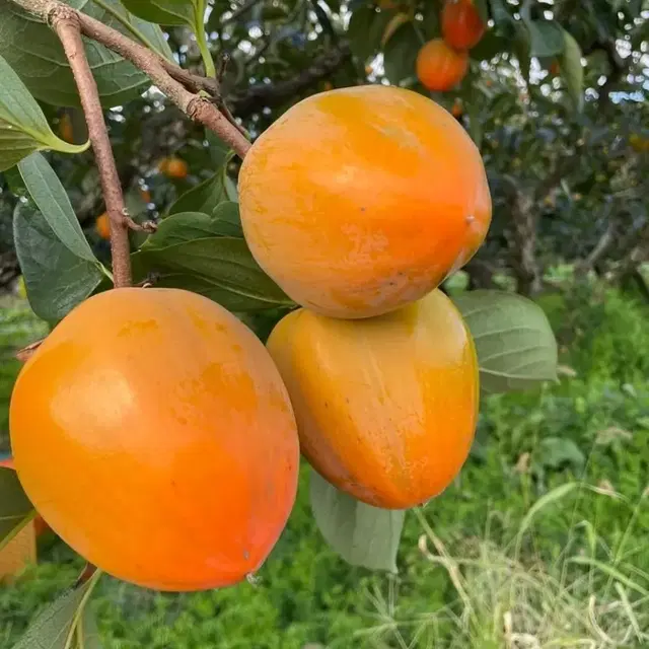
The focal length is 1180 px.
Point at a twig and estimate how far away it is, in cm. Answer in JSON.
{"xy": [96, 139], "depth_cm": 33.3}
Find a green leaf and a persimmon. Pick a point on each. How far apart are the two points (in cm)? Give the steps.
Green leaf: at (213, 273), depth ≈ 36.5 cm
Persimmon: at (157, 438), depth ≈ 29.0 cm
Gap in the image plane ≈ 4.4 cm
Depth gap = 36.5 - 29.0 = 7.5 cm
Total distance = √(gap in the image plane² + depth gap²) = √(4.4² + 7.5²) = 8.7 cm
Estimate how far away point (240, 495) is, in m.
0.297
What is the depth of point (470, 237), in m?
0.311
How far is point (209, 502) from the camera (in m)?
0.293
